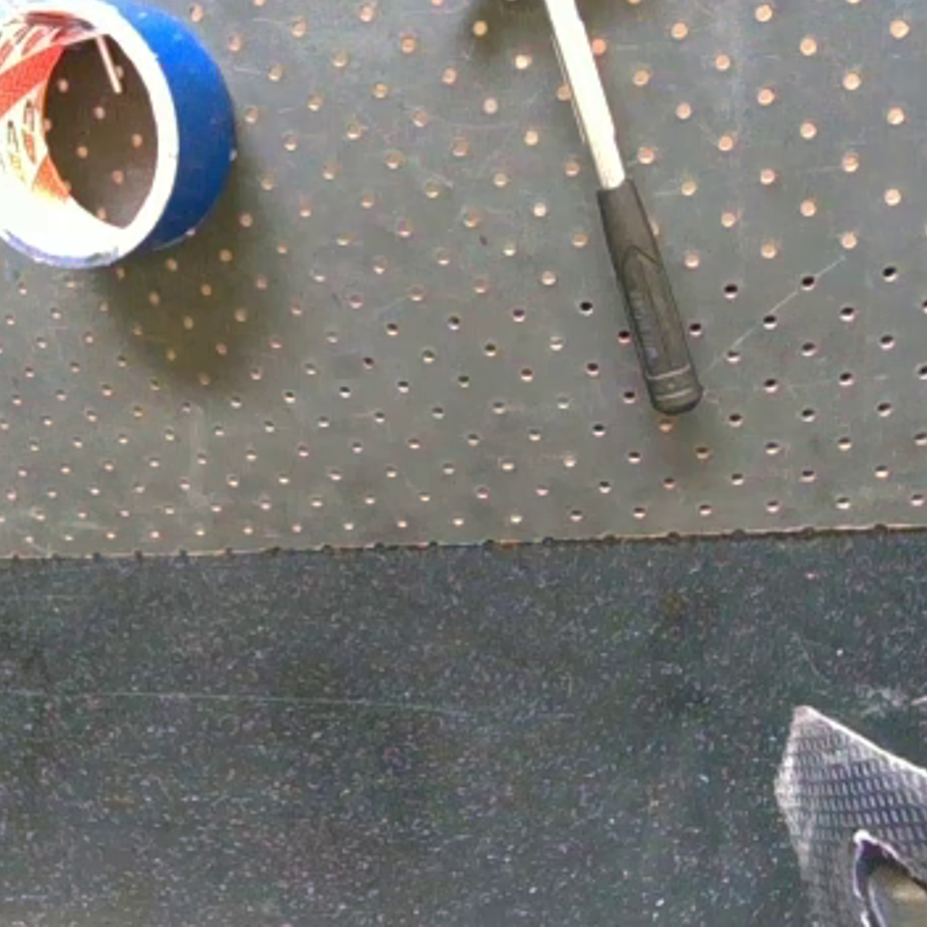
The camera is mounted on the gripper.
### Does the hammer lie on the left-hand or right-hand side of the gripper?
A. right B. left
A

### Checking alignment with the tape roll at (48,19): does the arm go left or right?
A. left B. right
A

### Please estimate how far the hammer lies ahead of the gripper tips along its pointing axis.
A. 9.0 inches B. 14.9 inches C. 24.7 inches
A

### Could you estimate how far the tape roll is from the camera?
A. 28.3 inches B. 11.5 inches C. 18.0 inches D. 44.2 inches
B

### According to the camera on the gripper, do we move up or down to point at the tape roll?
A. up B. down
A

